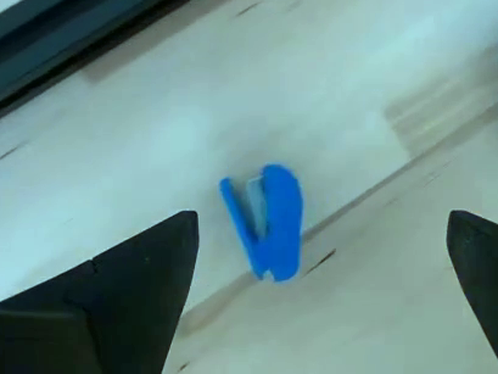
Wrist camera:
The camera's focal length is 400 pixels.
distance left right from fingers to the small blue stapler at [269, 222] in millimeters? Measured left/right from the fingertips, the small blue stapler at [269, 222] sits 17 millimetres to the left.
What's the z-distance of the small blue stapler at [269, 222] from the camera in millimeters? The z-distance from the camera to the small blue stapler at [269, 222] is 131 millimetres.
